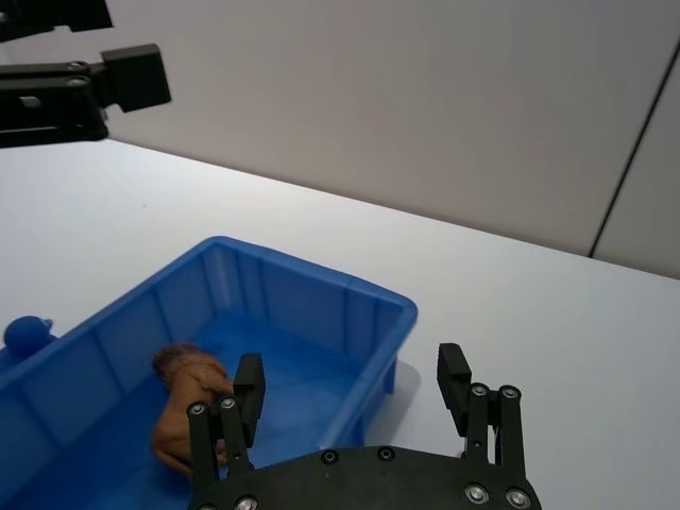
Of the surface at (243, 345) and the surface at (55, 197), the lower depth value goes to the surface at (243, 345).
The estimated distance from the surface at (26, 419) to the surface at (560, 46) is 47.9 centimetres.
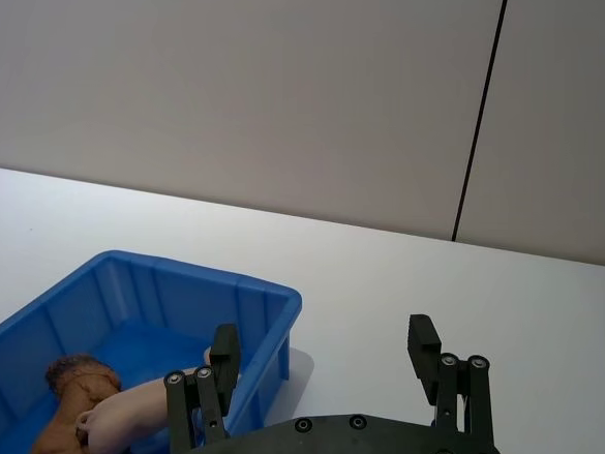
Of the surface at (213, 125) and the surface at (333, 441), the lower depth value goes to the surface at (333, 441).
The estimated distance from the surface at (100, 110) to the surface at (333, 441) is 57.8 centimetres.
